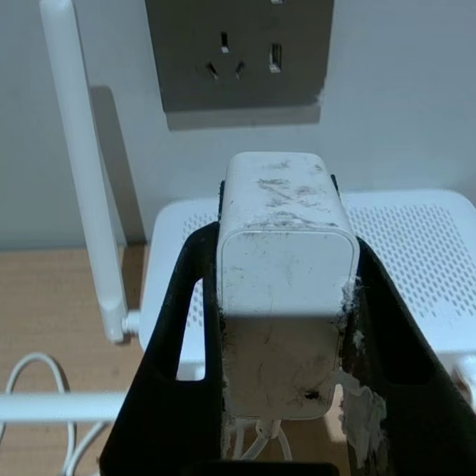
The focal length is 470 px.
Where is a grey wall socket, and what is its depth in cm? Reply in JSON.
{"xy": [238, 53], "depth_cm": 23.1}
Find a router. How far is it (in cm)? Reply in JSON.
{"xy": [420, 264], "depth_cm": 24.7}
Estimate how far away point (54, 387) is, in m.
0.247
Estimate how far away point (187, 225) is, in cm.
27.7
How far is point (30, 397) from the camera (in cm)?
23.5
